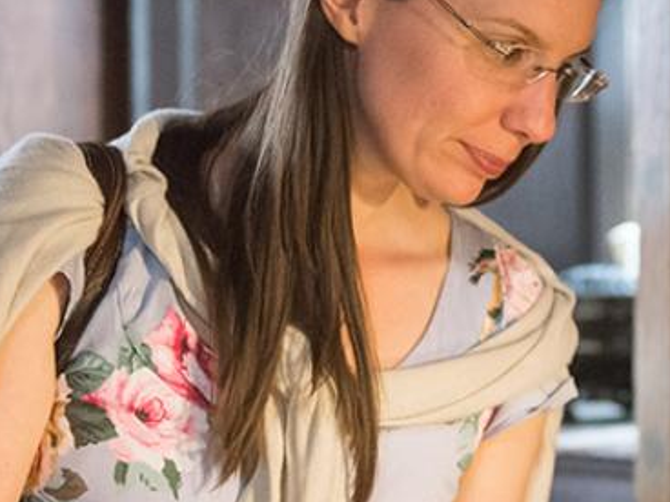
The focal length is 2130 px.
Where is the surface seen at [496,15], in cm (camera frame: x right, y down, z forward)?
(14, -21, 184)

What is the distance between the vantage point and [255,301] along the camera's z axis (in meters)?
1.87

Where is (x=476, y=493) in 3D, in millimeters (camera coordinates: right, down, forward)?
(136, 235, 2060)

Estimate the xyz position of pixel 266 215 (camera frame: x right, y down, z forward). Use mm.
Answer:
(-61, -32, 1910)

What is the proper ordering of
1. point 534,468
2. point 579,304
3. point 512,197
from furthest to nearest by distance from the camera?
point 512,197 → point 579,304 → point 534,468

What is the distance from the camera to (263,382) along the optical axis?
6.09 ft

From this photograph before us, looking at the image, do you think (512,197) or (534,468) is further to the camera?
(512,197)

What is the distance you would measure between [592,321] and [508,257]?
6.82ft

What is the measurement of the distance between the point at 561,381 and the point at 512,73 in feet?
1.32

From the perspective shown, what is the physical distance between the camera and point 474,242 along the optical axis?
84.1 inches

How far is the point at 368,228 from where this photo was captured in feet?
6.66

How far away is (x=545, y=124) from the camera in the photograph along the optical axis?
6.18 feet

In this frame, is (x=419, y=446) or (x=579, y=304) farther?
(x=579, y=304)

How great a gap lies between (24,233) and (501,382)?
1.64 feet

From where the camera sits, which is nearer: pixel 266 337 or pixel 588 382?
pixel 266 337

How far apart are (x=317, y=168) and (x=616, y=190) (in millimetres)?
3172

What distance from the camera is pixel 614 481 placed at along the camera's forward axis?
149 inches

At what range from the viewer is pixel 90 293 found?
185 centimetres

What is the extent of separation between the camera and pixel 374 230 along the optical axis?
2.04 meters

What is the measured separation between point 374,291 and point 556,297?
234mm

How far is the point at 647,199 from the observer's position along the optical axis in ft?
10.0

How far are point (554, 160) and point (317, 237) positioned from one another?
10.1 ft

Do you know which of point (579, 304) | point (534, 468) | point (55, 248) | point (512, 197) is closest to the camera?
point (55, 248)
